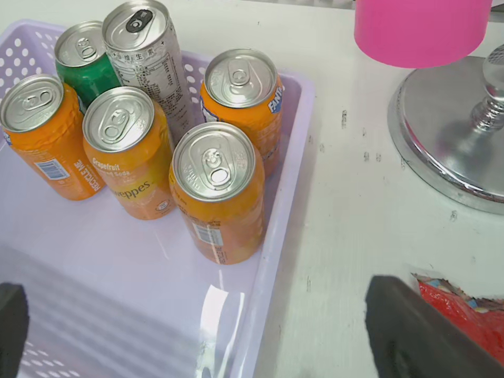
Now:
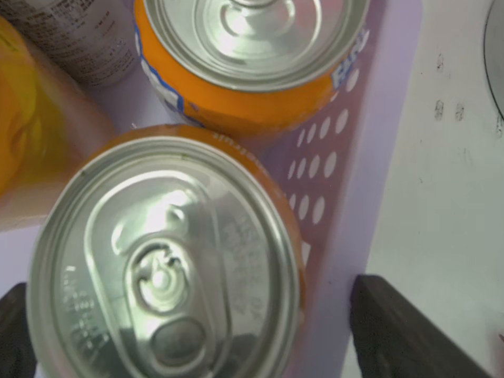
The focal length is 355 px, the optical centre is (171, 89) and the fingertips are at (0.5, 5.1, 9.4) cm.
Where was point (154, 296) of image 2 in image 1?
[211, 164]
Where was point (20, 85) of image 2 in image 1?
[162, 119]
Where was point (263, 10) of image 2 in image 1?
[242, 86]
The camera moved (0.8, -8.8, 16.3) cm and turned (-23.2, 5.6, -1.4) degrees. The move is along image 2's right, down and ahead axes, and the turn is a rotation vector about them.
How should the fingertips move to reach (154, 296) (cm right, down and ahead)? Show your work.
In image 1: (211, 164)
Lens distortion: small
Without the rotation = (211, 164) rotated by (23.2, -5.6, 1.4) degrees = (176, 19)
Shift in y = 19 - 296 = -277 px
Pixels from centre = 19 - 89 = -70 px
Depth = (focal length * move down - pixels from centre * move ahead) / shift = (355 * (-8.8) - (-70) * 16.3) / (-277) = (-3124 - (-1141)) / (-277) = -1983 / (-277) = 7.2 cm
Right of the camera ~ -0.3 cm
Down from the camera ~ 3.9 cm
Offset = (right, down, depth) - fingertips = (-0.3, 3.9, 7.2) - (0.5, 5.1, 9.4) = (-0.8, -1.2, -2.2) cm
Between the fingers? no
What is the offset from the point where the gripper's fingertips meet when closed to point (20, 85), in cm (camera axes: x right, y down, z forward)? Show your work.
In image 1: (162, 119)
Lens distortion: small
Without the rotation = (162, 119) rotated by (23.2, -5.6, 1.4) degrees = (126, -30)
Shift in y = -30 - 85 = -115 px
Pixels from centre = -30 - 89 = -119 px
Depth = (focal length * move down - pixels from centre * move ahead) / shift = (355 * (-8.8) - (-119) * 16.3) / (-115) = (-3124 - (-1939.7)) / (-115) = -1184.3 / (-115) = 10.3 cm
Right of the camera = (x - centre x) * depth / focal length = (20 - 171) * 10.3 / 355 = -4.4 cm
Down from the camera = (y - centre y) * depth / focal length = (85 - 89) * 10.3 / 355 = -0.1 cm
Offset = (right, down, depth) - fingertips = (-4.4, -0.1, 10.3) - (0.5, 5.1, 9.4) = (-4.9, -5.2, 0.9) cm
Between the fingers? no
